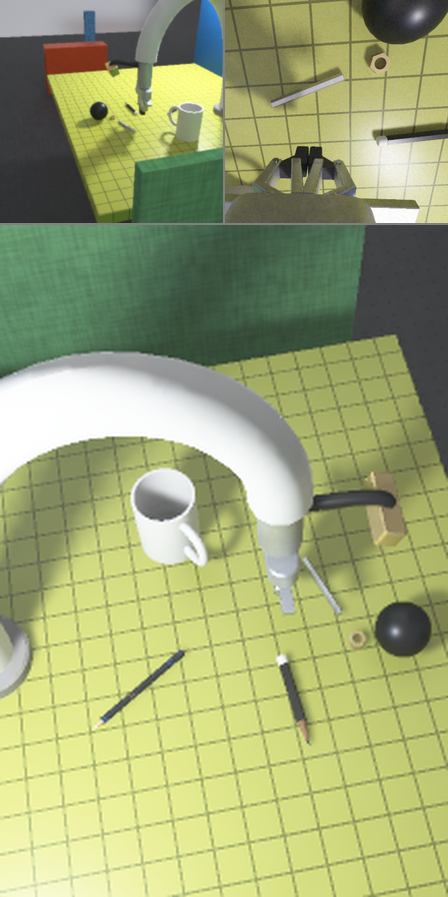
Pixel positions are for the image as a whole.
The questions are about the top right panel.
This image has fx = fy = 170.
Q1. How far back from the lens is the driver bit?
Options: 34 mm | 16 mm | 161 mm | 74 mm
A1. 161 mm

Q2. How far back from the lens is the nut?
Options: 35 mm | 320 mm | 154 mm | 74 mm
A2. 154 mm

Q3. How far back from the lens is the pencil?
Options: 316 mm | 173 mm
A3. 173 mm

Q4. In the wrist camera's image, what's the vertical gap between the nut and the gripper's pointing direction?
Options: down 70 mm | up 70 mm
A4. up 70 mm

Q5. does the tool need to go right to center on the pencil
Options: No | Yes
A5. Yes

